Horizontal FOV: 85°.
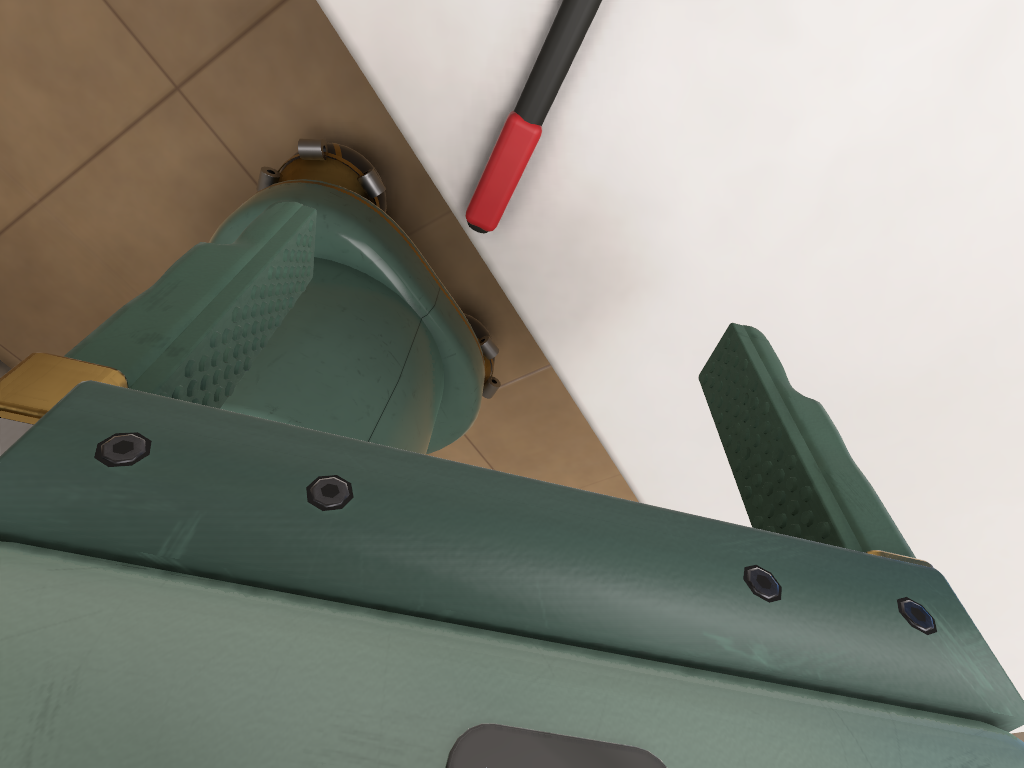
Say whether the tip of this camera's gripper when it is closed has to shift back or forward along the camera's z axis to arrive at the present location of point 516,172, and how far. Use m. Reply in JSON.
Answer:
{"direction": "forward", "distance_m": 0.034}

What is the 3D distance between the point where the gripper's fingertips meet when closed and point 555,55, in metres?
0.076

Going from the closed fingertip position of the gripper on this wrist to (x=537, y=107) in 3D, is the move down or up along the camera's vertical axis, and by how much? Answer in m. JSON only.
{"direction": "up", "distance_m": 0.063}

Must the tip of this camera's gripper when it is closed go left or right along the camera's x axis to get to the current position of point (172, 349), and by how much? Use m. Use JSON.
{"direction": "left", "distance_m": 0.056}

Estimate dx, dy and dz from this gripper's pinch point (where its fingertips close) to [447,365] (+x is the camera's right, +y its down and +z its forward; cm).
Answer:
(-9.7, -0.4, 66.8)

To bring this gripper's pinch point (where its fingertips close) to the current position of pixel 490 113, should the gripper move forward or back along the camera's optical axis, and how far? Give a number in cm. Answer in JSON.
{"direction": "forward", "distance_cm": 3.1}

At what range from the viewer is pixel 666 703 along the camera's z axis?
51 mm

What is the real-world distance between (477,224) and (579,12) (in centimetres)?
7.0

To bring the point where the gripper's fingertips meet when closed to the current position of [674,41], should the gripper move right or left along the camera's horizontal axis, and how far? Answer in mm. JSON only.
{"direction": "right", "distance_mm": 46}

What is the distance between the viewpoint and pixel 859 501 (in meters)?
0.104

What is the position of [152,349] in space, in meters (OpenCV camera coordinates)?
(-0.055, -0.005, 0.085)

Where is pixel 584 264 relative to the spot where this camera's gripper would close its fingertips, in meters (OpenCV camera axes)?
(0.024, -0.023, 0.062)

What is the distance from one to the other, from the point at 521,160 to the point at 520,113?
1.4 centimetres

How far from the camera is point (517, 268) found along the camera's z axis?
0.708 ft

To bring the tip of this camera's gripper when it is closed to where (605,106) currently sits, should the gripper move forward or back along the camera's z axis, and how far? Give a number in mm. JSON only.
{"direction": "forward", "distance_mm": 29}

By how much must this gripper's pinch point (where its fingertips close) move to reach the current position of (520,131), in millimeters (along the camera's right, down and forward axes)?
(0, -57, 26)

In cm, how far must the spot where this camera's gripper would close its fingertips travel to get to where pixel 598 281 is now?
7.5

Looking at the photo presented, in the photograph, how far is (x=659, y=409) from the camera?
0.256 meters

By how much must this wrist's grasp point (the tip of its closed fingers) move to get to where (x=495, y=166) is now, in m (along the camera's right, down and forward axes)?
(-0.009, -0.049, 0.033)
